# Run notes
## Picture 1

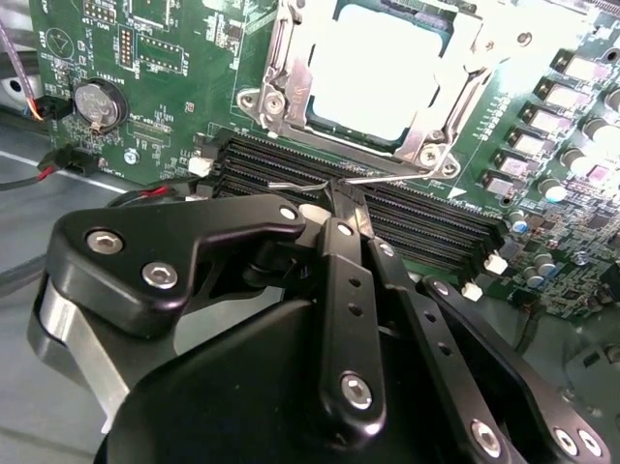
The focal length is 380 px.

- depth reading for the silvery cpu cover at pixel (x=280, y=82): 6 inches
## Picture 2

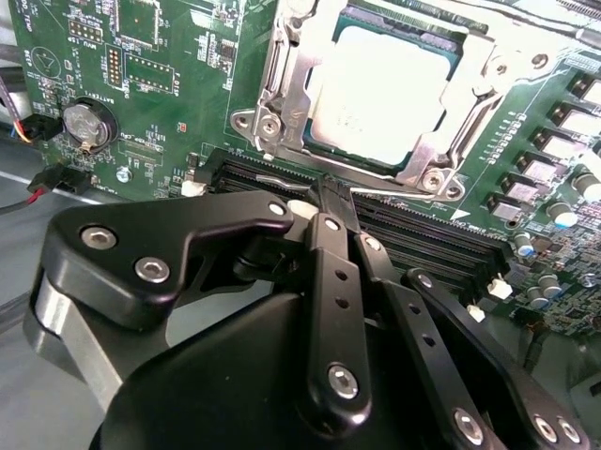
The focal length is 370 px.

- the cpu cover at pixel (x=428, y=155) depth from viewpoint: 6 inches
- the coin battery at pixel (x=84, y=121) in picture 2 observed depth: 6 inches
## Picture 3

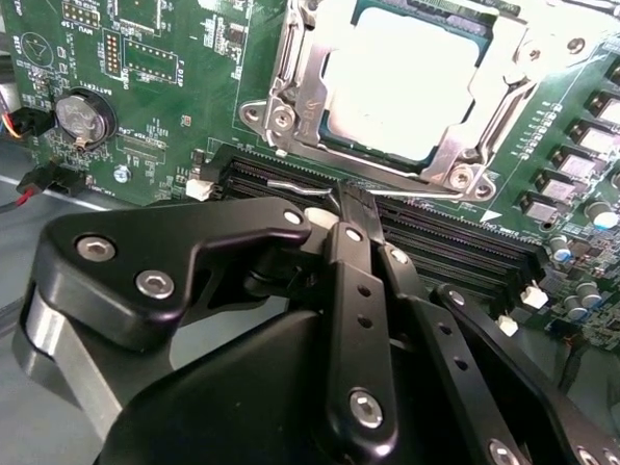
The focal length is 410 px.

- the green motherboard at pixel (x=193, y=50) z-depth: 6 inches
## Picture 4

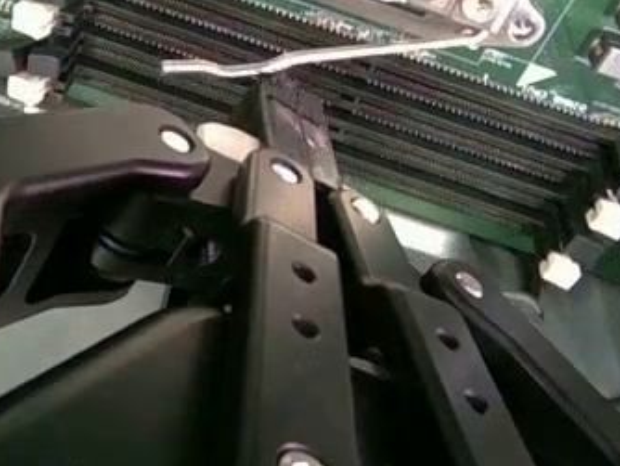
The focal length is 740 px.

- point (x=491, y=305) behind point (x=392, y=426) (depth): 1 inch
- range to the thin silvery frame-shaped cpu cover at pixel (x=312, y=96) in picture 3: 6 inches
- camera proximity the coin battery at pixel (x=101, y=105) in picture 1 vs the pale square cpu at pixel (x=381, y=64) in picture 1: The pale square cpu
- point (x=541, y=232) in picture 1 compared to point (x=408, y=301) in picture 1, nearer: Point (x=408, y=301) in picture 1
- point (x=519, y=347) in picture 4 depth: 4 inches
